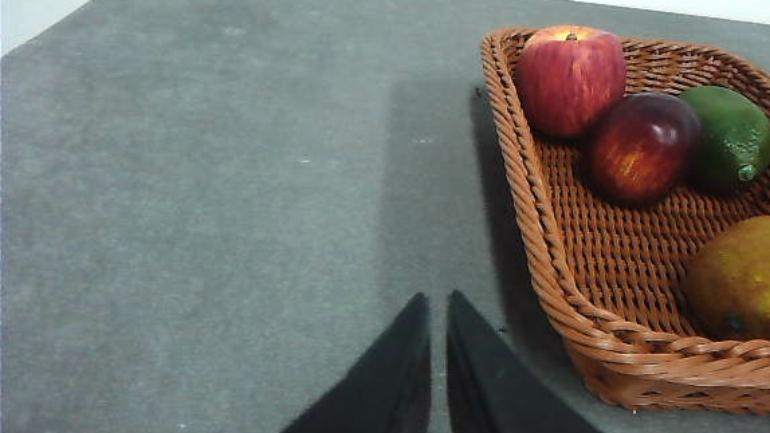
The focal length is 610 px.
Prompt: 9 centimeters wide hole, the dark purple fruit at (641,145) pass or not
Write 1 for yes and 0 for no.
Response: 1

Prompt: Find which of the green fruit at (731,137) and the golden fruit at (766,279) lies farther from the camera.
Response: The green fruit is the farther one.

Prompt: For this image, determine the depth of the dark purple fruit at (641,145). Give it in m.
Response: Roughly 0.328 meters from the viewpoint.

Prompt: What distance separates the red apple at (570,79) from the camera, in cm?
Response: I'd say 37.0 centimeters.

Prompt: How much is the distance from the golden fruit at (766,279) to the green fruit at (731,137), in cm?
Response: ~12.2 centimeters

